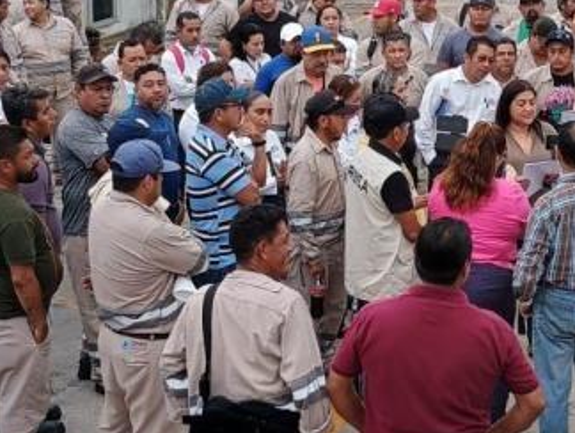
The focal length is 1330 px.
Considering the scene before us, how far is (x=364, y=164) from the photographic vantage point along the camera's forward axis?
6600 mm

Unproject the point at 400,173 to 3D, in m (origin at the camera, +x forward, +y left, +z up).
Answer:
(6.55, -0.56, 0.21)

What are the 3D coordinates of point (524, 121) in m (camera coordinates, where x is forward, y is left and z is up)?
(7.40, -1.33, 0.53)

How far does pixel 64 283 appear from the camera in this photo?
959 cm

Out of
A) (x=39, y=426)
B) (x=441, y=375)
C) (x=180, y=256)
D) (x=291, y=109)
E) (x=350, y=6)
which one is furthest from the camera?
(x=350, y=6)

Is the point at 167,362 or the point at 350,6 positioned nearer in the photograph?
the point at 167,362

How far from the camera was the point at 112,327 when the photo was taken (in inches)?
227

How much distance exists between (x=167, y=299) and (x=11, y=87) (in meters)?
2.37

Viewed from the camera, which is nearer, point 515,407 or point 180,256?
point 515,407

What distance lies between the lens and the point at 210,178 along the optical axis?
678cm

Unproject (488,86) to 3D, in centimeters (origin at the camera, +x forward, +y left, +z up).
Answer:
(848, -129, 84)

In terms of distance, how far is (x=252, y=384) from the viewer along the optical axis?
4777mm

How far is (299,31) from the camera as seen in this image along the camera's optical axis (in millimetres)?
9475

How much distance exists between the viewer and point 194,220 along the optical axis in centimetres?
691

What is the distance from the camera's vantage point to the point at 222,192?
6780 mm

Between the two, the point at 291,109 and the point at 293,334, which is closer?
the point at 293,334

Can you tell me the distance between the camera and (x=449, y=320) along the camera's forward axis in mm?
4487

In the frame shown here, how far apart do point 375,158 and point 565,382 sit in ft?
4.63

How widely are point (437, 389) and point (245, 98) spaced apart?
10.5 ft

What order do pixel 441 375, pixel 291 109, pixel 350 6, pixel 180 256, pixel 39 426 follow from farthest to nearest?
1. pixel 350 6
2. pixel 291 109
3. pixel 39 426
4. pixel 180 256
5. pixel 441 375

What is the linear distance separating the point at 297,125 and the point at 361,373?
14.0 feet

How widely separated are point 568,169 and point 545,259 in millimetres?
426

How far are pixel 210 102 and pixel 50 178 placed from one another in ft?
4.63
